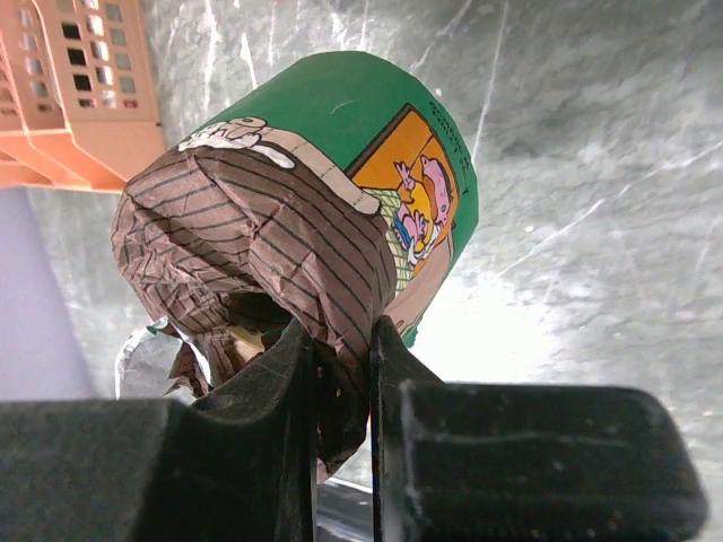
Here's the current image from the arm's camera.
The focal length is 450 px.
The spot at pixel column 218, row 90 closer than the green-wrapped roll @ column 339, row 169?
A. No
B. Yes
A
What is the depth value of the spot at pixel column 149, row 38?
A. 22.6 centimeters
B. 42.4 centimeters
B
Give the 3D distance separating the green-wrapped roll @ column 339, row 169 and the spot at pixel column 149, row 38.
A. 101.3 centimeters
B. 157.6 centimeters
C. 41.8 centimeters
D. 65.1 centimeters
C
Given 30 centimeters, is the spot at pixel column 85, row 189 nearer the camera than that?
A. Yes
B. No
B
